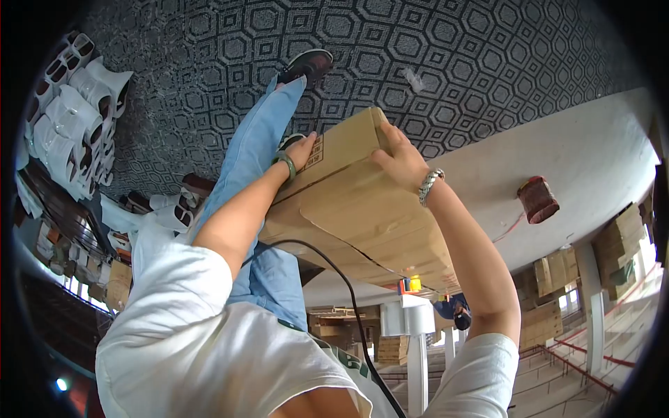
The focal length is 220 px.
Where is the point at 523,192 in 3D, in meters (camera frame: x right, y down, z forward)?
(1.242, -0.140, 1.072)

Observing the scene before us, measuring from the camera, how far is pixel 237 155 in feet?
1.378

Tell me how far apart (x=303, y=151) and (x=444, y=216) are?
0.316 metres

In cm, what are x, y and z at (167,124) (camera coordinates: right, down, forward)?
(-78.4, -39.5, 66.4)

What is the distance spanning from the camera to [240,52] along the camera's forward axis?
1.616 feet

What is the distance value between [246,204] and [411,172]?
0.259 m

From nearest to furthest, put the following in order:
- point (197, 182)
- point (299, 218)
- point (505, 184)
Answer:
point (299, 218)
point (197, 182)
point (505, 184)

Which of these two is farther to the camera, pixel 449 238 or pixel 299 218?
pixel 299 218

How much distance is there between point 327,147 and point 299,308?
1.360ft

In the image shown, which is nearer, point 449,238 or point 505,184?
point 449,238

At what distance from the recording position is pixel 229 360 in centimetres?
12.8

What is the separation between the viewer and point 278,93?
0.522 metres

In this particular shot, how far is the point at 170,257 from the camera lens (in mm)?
186

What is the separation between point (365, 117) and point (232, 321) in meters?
0.410

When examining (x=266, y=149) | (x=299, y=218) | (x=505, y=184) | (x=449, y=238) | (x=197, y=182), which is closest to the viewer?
(x=449, y=238)

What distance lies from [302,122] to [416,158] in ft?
2.055

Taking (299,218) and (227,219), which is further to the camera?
(299,218)

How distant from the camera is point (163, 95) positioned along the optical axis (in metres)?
0.540

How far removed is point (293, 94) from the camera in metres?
0.563

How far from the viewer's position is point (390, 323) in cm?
488.6

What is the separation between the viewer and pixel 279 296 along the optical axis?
1.672 feet

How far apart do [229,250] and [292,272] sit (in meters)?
0.327

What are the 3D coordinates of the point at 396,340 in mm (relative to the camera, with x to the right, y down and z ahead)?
(1591, 3752, 5371)
